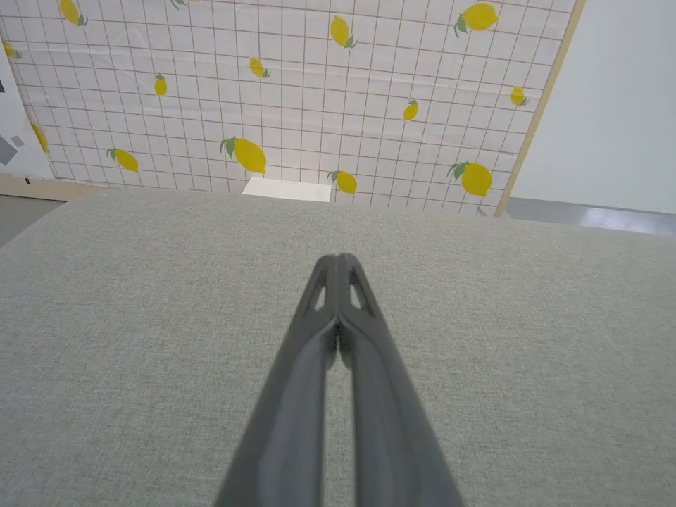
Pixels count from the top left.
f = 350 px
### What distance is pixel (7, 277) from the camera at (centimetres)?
27.1 centimetres.

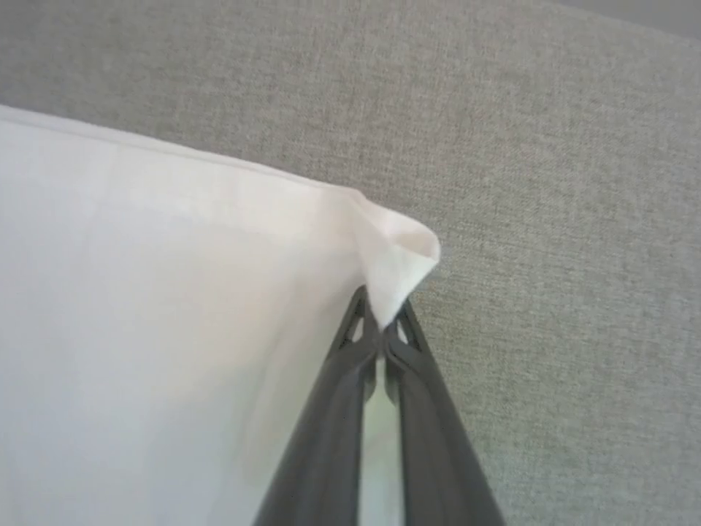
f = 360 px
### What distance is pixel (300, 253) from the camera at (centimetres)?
10.1 centimetres.

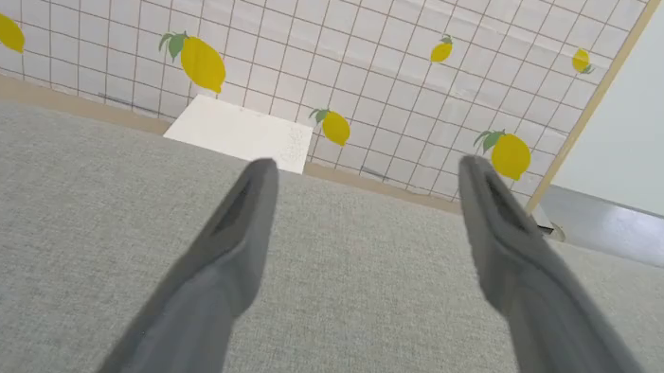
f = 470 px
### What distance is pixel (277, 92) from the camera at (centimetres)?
83.9 centimetres.

